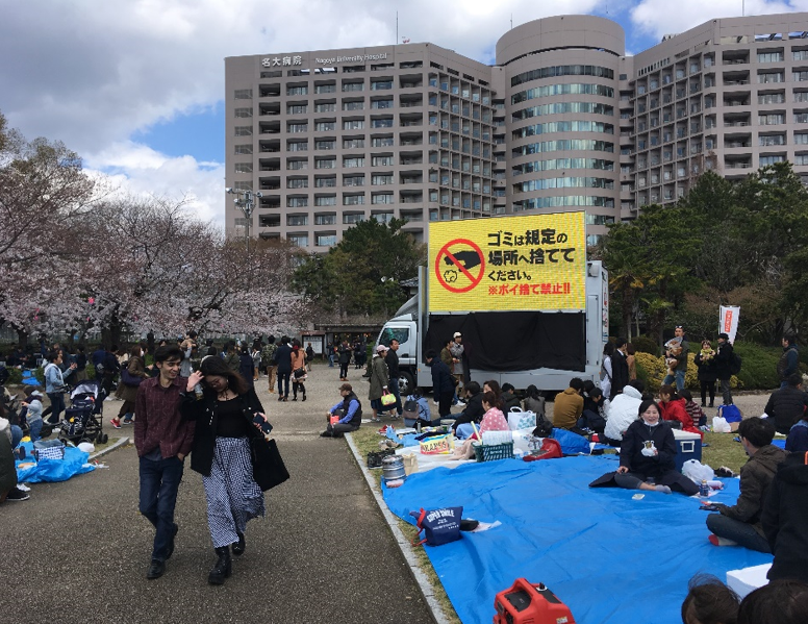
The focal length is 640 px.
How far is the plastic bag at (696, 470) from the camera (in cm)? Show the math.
Edge pixels: (685, 461), (711, 480)
Physical span: about 36.6 cm
Span in pixels = sqrt((711 - 685)^2 + (480 - 461)^2) = 32 px
Depth = focal length * physical span / span in pixels = 640 * 36.6 / 32 = 732.0 cm
